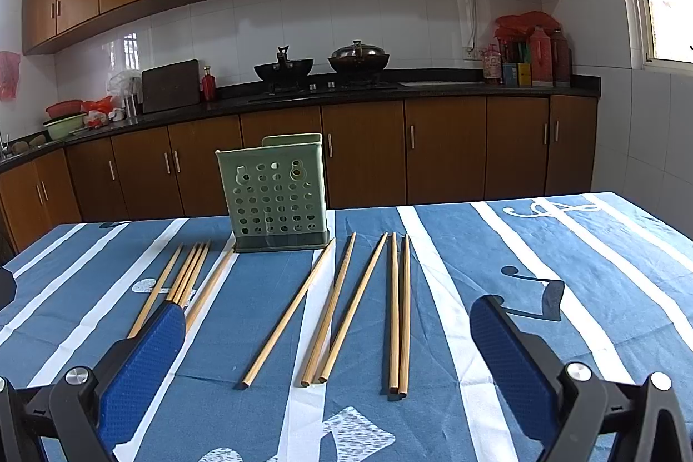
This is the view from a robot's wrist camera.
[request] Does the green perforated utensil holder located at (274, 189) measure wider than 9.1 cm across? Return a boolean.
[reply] True
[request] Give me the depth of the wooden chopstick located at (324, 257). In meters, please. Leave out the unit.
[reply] 0.432
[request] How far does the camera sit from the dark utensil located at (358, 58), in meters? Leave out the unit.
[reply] 1.604
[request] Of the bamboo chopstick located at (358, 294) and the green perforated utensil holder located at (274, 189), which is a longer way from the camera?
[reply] green perforated utensil holder
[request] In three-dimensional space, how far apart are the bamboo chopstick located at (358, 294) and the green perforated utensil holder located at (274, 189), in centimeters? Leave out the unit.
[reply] 17.1
